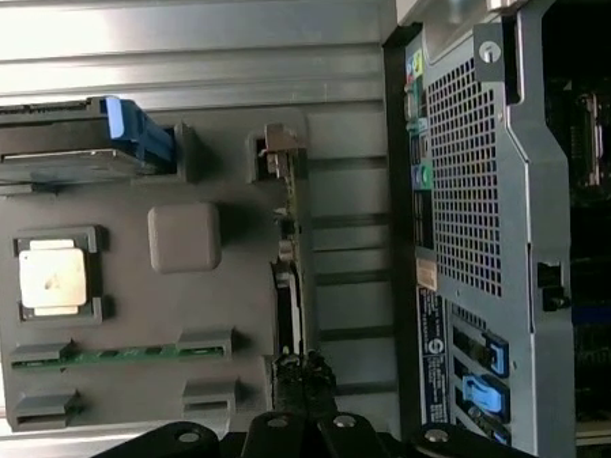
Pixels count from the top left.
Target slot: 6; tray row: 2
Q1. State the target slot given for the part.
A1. Slot 6

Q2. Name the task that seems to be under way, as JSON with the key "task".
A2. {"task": "handling computer parts held in a fitted tray beside an open computer case"}

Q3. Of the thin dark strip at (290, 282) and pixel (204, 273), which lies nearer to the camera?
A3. the thin dark strip at (290, 282)

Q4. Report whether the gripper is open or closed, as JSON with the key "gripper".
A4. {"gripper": "closed"}

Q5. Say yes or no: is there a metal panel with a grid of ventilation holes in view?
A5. yes

